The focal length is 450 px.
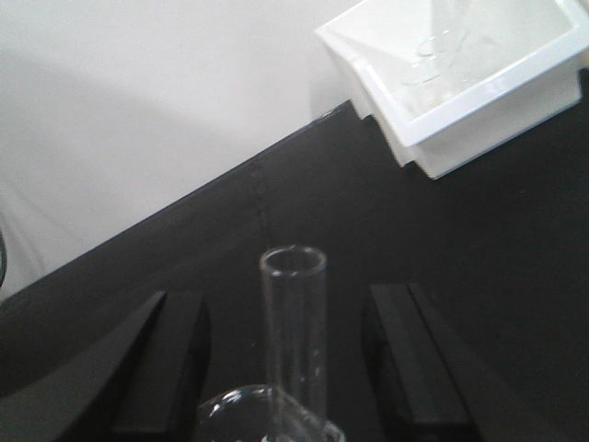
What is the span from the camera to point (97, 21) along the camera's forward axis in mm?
549

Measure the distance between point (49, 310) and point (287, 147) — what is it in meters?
0.398

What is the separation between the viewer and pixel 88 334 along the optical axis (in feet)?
1.689

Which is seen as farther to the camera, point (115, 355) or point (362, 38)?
point (362, 38)

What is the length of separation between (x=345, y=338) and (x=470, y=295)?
88 millimetres

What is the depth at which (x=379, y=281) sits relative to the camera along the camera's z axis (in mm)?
341

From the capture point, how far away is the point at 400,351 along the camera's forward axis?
3.44 inches

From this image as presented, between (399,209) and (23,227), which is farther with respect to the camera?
(23,227)

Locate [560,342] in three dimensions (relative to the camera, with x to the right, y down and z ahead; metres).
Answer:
(0.143, 0.073, 0.239)

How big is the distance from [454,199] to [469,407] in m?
0.317

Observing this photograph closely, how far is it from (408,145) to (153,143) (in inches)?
15.47

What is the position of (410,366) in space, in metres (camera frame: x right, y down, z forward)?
(0.023, 0.030, 0.083)

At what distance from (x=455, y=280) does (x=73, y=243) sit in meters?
0.576

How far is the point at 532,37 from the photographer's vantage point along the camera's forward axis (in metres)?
0.367

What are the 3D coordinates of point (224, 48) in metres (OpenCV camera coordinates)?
(-0.079, -0.195, 0.577)

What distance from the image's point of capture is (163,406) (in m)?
0.074

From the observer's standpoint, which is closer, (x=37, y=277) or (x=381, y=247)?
(x=381, y=247)

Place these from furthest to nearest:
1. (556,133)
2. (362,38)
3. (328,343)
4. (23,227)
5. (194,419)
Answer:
(23,227), (362,38), (556,133), (328,343), (194,419)

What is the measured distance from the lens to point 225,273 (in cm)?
46.7

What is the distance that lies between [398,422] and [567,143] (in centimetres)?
34.5

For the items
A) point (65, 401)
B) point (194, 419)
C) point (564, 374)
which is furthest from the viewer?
point (564, 374)

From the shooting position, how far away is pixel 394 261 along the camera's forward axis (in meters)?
0.349

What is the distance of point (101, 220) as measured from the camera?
673 millimetres
